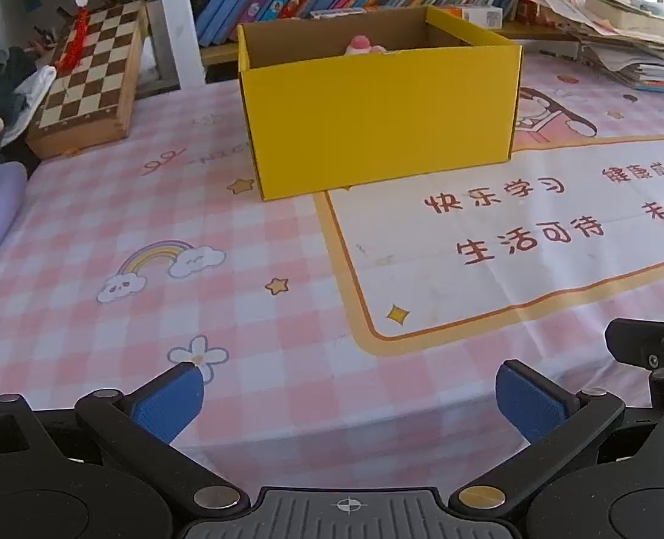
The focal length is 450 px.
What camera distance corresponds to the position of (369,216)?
35.7 centimetres

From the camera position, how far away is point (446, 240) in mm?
327

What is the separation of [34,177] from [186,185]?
0.252 metres

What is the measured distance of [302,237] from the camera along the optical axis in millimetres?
344

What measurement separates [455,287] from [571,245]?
4.20 inches

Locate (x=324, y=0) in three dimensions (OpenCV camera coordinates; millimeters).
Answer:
(-17, -456, 671)

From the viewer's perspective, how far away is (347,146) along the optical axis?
1.191ft

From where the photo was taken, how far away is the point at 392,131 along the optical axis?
36.1 centimetres

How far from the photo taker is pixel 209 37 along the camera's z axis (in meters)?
0.681

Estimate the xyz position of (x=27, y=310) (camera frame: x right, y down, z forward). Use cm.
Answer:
(-24.8, 3.5, 30.7)

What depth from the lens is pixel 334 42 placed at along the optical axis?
0.492m

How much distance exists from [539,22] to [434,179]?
60.5 cm

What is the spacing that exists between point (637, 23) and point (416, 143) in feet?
1.676

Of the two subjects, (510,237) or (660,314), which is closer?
(660,314)

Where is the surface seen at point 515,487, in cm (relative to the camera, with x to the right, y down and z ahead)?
(2.8, 3.4, 6.1)

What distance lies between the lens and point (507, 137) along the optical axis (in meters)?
0.388

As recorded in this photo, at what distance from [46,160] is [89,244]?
0.869 feet

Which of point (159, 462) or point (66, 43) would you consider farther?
point (66, 43)

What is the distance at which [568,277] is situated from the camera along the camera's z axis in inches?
11.29

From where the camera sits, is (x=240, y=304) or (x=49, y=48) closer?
(x=240, y=304)

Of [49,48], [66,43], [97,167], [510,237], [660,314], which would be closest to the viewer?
[660,314]

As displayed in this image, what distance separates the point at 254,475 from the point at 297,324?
9.6 cm

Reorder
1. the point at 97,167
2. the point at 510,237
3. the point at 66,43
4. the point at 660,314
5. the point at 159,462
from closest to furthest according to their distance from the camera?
the point at 159,462 < the point at 660,314 < the point at 510,237 < the point at 97,167 < the point at 66,43
